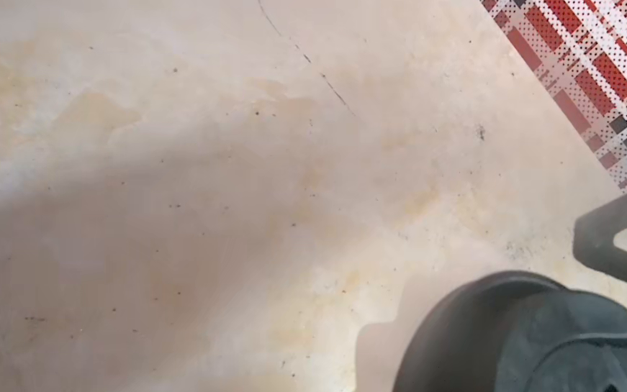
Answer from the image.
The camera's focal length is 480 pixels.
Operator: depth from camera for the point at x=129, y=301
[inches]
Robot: 10.3
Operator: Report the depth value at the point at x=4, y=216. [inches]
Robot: 10.2
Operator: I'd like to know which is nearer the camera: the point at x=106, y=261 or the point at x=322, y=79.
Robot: point at x=106, y=261
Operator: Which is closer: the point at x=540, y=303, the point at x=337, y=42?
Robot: point at x=540, y=303
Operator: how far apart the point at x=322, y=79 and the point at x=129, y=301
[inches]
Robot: 8.6
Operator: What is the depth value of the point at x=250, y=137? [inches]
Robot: 13.5
